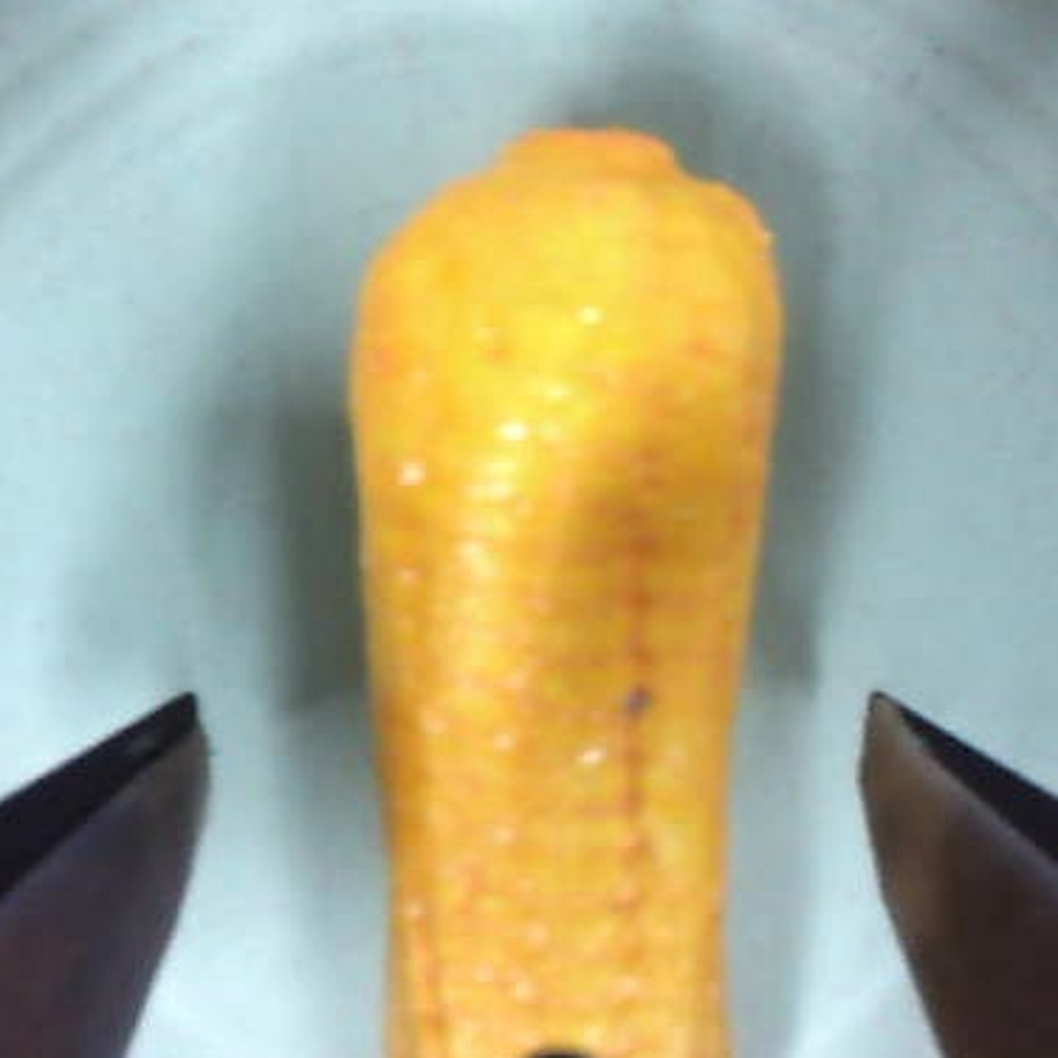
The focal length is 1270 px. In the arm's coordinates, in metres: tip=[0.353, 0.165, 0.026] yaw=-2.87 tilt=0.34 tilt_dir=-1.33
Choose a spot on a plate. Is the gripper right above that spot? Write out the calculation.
Plate: pixel (23, 148)
Where the gripper would land: (537, 727)
Gap right in the image: about -0.055 m
Gap up in the image: about 0.060 m
Image right, in the arm's axes = (cos(yaw), sin(yaw)) = (cos(-2.87), sin(-2.87)) = (-0.963, -0.268)
Image up, in the arm's axes = (-sin(yaw), cos(yaw)) = (0.268, -0.963)
Move = gap right * image right + gap up * image up = -0.055 * (-0.963, -0.268) + 0.060 * (0.268, -0.963) = (0.069, -0.043) m
Goal = tip + move = (0.353, 0.165) + (0.069, -0.043) = (0.422, 0.122) m
Length of the move = sqrt(0.069^2 + (-0.043)^2) = 0.081 m
Lined up (within 0.02 m)? 0.081 >= 0.02, so no
